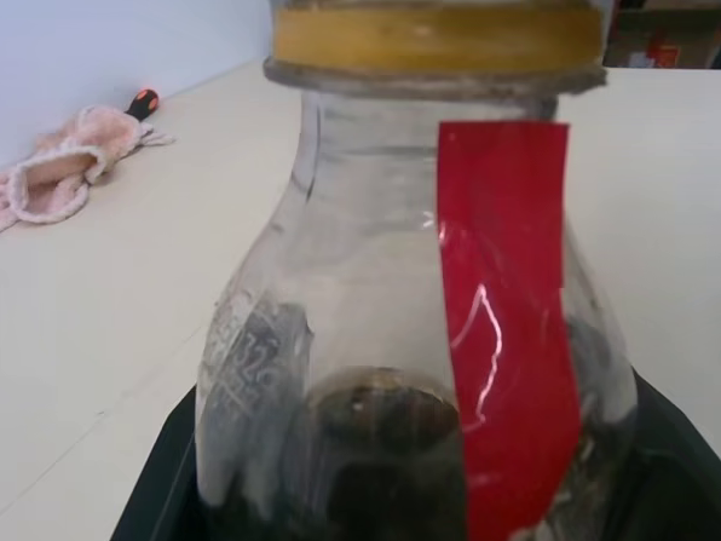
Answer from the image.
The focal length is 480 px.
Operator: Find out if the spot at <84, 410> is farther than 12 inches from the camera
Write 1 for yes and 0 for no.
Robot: 0
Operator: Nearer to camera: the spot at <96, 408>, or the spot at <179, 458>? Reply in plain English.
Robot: Pretty sure it's the spot at <179, 458>.
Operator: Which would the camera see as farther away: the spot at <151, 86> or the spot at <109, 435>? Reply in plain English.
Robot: The spot at <151, 86>, I'd say.
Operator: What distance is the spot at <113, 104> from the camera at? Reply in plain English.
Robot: That's 23.6 inches.
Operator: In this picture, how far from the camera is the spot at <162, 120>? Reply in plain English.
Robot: The depth is 23.8 inches.
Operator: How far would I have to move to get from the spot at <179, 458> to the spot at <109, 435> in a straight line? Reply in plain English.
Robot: My estimate is 8.1 inches.
